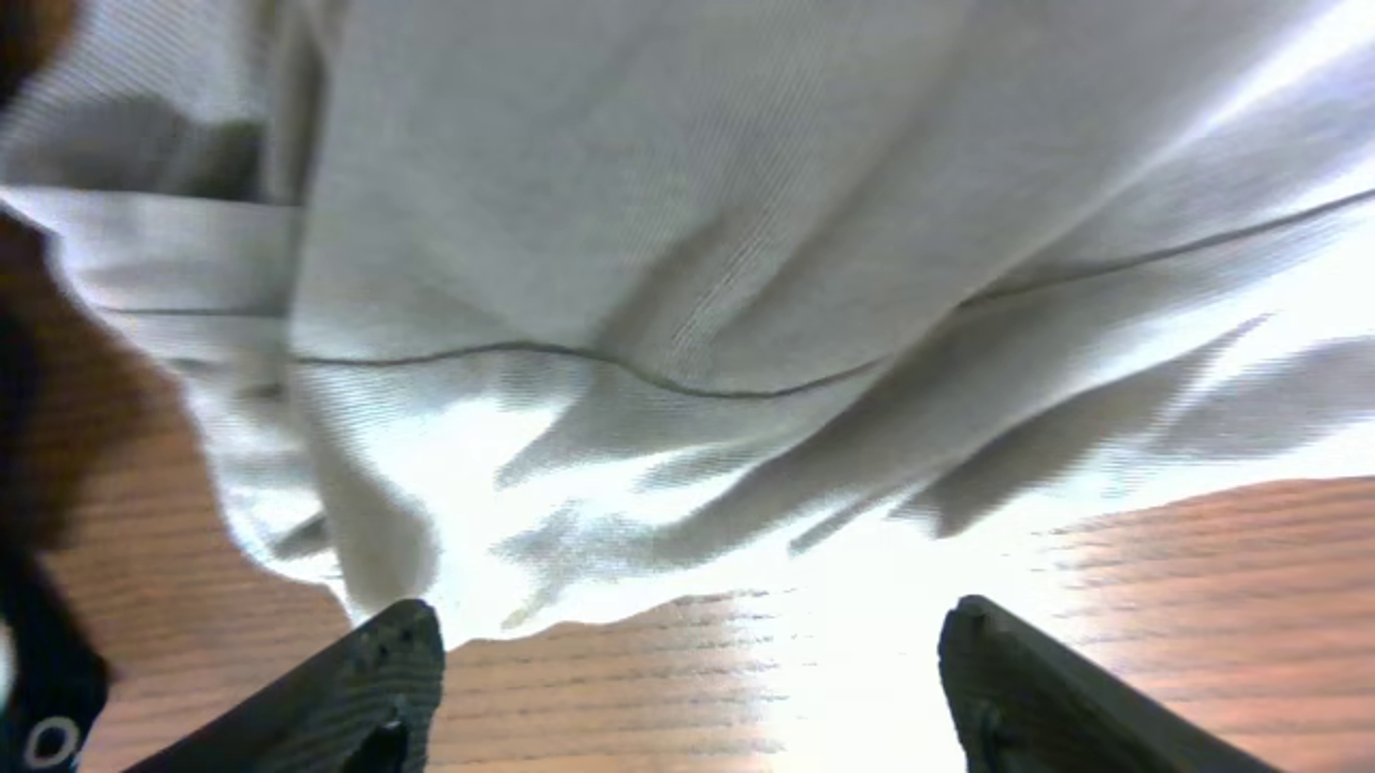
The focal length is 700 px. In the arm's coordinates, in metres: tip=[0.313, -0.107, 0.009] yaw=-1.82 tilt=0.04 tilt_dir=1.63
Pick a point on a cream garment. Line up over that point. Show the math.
Cream garment: at (632, 290)
Going straight down, the gripper lands at: (690, 555)
Gap right in the picture ~ -0.008 m
Gap up in the picture ~ 0.043 m
Picture right, in the arm's axes = (cos(yaw), sin(yaw)) = (cos(-1.82), sin(-1.82)) = (-0.247, -0.969)
Picture up, in the arm's axes = (-sin(yaw), cos(yaw)) = (0.969, -0.247)
Move = gap right * picture right + gap up * picture up = -0.008 * (-0.247, -0.969) + 0.043 * (0.969, -0.247) = (0.044, -0.003) m
New position = tip + move = (0.313, -0.107) + (0.044, -0.003) = (0.357, -0.110) m
Length of the move = sqrt(0.044**2 + (-0.003)**2) = 0.044 m
Lined up to begin with (within 0.02 m)? 0.044 >= 0.02, so no
